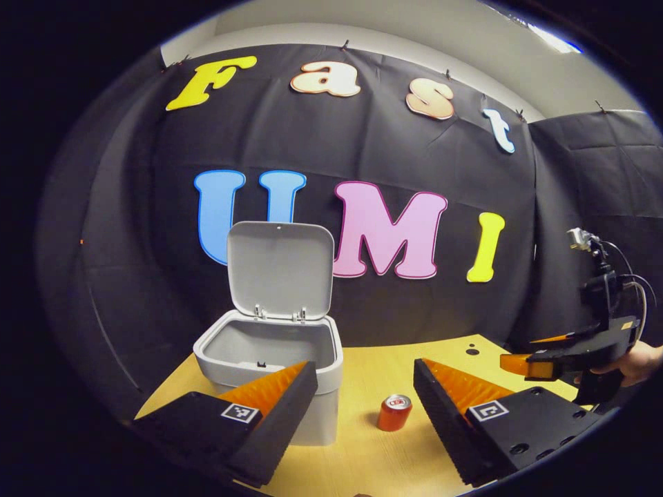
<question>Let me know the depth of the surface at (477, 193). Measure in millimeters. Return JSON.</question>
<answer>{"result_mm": 641}</answer>
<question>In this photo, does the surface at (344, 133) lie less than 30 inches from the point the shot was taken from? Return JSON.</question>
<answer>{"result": true}</answer>
